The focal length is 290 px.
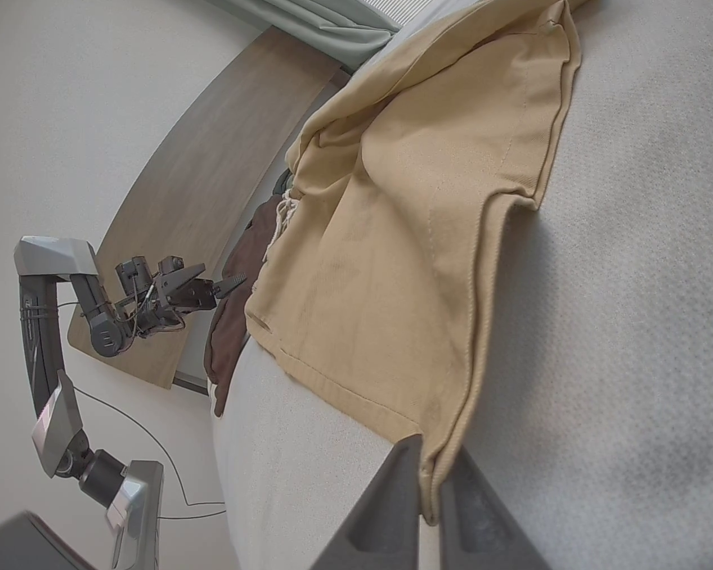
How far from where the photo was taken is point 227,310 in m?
0.552

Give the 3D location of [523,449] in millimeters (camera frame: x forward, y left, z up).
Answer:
(63, -43, -45)

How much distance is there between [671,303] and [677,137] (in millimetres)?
51

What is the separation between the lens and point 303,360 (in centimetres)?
19.3

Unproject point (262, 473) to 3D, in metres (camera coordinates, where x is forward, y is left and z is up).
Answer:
(0.216, 0.084, -0.152)

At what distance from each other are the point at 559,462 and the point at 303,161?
0.945ft

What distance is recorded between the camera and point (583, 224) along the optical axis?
6.9 centimetres

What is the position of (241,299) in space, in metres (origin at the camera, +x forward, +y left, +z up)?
(0.507, 0.201, -0.025)

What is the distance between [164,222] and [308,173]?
0.876 m

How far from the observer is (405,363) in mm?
115

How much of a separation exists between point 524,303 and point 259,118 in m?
1.255

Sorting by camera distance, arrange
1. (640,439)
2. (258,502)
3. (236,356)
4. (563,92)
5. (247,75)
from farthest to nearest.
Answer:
1. (247,75)
2. (236,356)
3. (258,502)
4. (563,92)
5. (640,439)

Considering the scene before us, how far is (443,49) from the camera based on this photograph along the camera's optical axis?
0.446ft

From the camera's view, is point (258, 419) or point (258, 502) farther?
point (258, 419)

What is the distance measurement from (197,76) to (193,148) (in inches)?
13.42

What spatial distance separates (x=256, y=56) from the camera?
1.051m

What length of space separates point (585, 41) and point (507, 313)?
13.8cm

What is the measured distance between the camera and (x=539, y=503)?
0.171ft

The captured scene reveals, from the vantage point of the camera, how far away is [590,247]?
0.213ft

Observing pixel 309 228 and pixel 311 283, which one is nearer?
pixel 311 283

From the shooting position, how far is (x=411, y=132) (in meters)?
0.157

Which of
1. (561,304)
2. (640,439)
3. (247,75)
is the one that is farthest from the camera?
(247,75)

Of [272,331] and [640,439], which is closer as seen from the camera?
[640,439]
